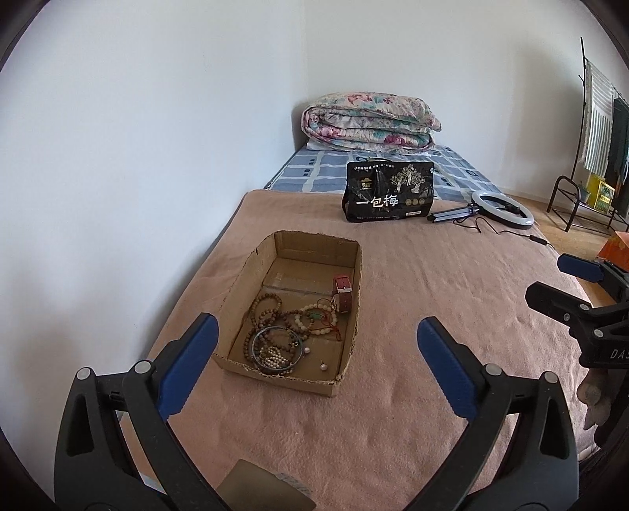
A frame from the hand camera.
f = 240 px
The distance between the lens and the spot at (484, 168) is 61 in.
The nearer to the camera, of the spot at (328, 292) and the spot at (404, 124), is the spot at (328, 292).
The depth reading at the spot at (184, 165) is 16 in.
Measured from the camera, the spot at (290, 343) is 13 in away.
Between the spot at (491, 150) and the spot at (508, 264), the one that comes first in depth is the spot at (508, 264).
